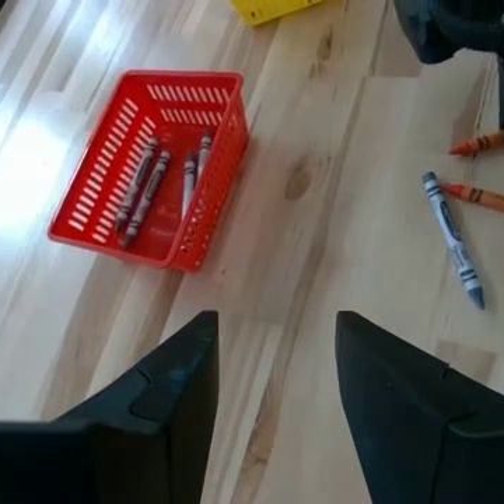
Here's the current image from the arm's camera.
How far does the TCP still need to travel forward to reach the level of the red basket seen at (171, 105), in cm? Roughly is fine.
30cm
How far is the grey crayon seen at (459, 256) from where the fingertips are, in cm? Roughly is fine.
21cm
what correction lines the end effector up with the red basket seen at (171, 105)? horizontal and vertical
I need it in cm. Roughly is fine.
left: 7cm and up: 4cm
